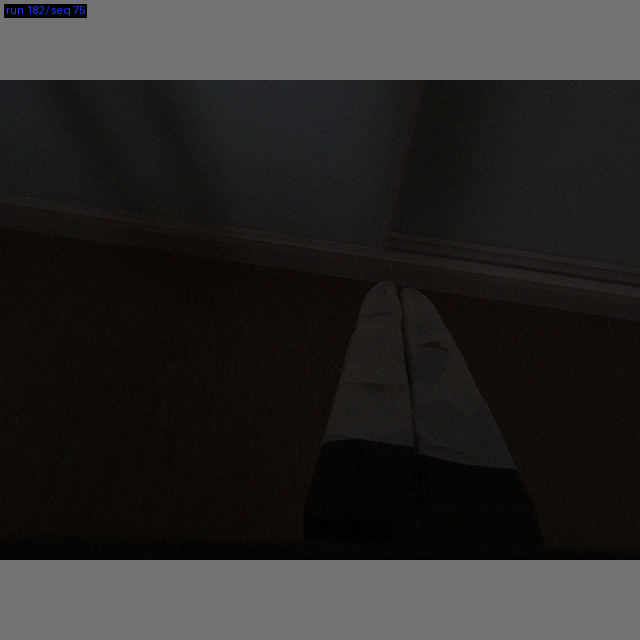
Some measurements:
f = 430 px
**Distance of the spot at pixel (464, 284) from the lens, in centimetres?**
81.6 cm

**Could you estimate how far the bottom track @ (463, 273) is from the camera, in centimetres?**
78.7 cm

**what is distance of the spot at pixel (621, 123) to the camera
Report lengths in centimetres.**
47.0 cm

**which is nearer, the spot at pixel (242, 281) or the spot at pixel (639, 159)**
The spot at pixel (639, 159)

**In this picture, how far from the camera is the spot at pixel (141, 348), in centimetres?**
78.7 cm

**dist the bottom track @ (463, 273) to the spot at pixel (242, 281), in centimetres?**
41.8 cm

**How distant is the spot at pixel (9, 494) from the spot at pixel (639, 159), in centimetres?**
99.5 cm

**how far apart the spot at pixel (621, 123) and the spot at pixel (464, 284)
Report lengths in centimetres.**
38.7 cm

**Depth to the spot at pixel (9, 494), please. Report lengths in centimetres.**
68.2 cm

